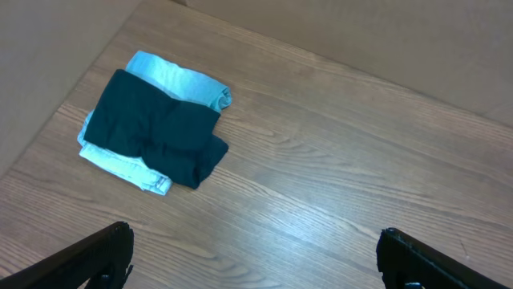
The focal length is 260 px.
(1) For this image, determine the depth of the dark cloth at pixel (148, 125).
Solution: approx. 523 mm
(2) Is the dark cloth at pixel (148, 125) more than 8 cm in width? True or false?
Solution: true
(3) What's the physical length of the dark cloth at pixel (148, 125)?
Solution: approx. 263 mm
